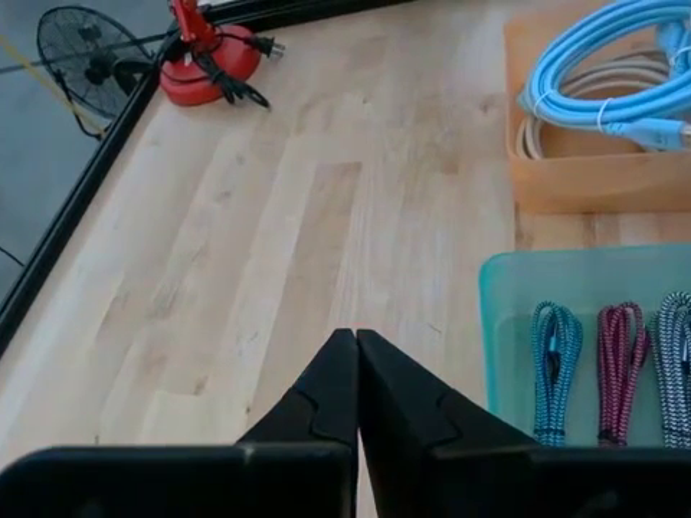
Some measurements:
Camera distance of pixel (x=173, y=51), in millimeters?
651 millimeters.
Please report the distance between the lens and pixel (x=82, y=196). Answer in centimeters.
56.7 centimeters.
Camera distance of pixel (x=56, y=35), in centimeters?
205.0 centimeters.
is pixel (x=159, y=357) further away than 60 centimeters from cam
Nope.
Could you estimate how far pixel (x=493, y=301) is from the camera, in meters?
0.323 meters.
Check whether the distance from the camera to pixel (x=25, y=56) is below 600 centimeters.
Yep.
